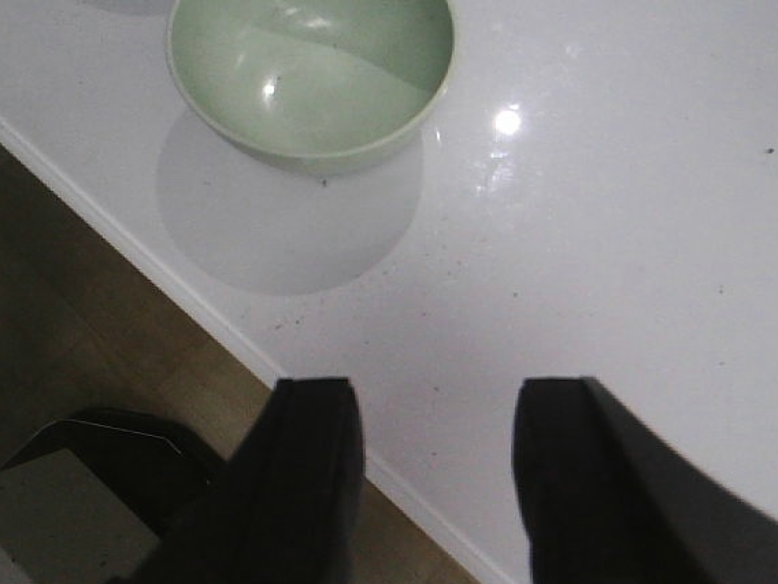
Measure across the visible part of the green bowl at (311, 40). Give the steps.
True size ≈ 12.8 cm
Opposite edges: (167, 53), (451, 53)
Size in pixels = 451 − 167 = 284 px
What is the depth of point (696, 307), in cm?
34.1
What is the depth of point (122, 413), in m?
1.017
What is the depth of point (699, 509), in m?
0.077
